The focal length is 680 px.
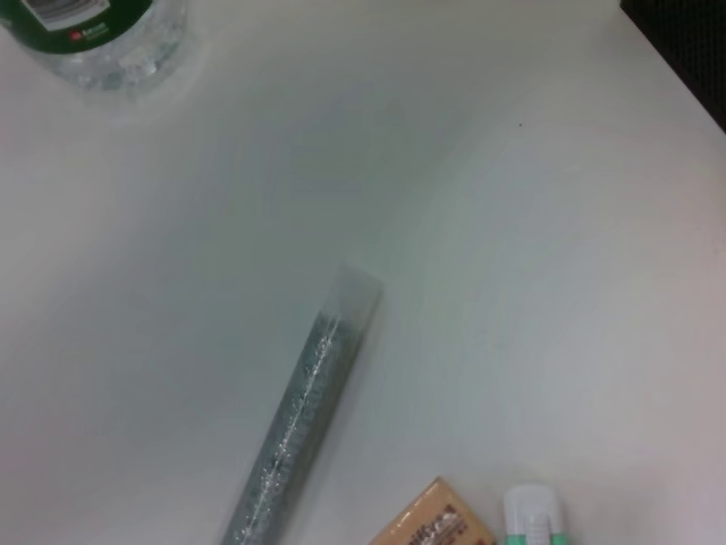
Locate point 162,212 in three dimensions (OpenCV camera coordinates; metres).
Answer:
(-0.070, -0.021, 0.234)

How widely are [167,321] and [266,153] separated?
65 mm

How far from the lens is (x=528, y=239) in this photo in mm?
214

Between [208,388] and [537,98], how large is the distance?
14.2 centimetres

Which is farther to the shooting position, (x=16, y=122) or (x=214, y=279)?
(x=16, y=122)

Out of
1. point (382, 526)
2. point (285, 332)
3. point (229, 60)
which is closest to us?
point (382, 526)

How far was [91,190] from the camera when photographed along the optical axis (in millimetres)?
240

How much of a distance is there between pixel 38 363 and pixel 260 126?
0.107 m

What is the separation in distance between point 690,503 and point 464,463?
60 millimetres

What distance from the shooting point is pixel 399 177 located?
0.227m

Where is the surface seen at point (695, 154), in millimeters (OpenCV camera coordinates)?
(101, -37, 216)

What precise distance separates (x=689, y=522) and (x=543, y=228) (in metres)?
0.091

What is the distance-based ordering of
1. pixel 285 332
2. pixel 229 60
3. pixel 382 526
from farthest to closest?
pixel 229 60 > pixel 285 332 > pixel 382 526

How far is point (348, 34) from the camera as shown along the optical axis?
247mm

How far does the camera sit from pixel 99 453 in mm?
211

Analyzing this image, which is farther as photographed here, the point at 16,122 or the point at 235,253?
the point at 16,122

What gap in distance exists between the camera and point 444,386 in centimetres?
20.4

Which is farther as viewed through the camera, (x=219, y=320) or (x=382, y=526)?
(x=219, y=320)

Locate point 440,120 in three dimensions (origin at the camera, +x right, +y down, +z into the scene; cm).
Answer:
(2.4, -5.2, 23.1)

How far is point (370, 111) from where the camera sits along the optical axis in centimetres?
23.6

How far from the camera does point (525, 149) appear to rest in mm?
224

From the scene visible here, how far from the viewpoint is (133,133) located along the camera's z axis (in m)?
0.245

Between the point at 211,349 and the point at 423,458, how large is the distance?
0.242ft
